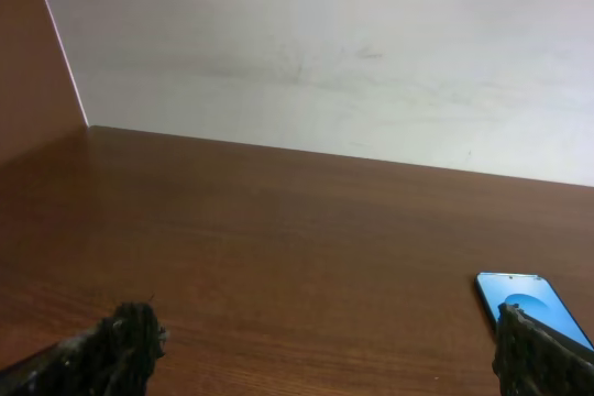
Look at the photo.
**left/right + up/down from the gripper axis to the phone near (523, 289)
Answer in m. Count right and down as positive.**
(0.188, 0.165)

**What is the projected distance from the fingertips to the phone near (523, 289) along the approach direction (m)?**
0.207

